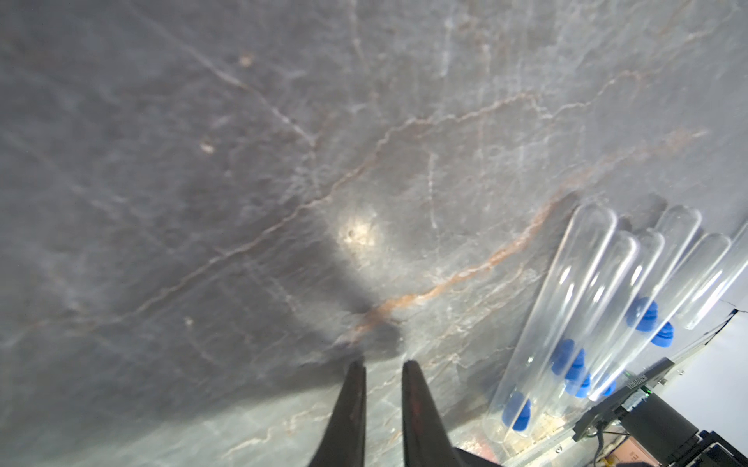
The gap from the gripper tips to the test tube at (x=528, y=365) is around 105 mm.
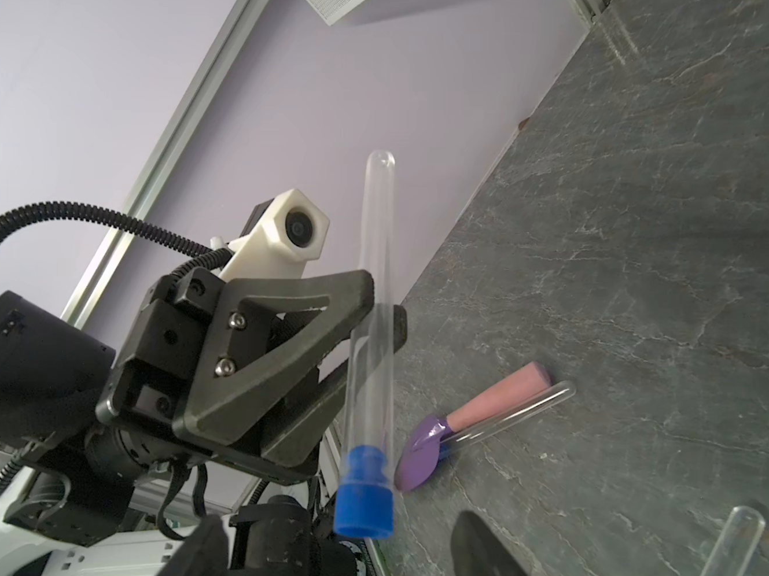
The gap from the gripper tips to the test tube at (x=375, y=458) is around 21 mm.
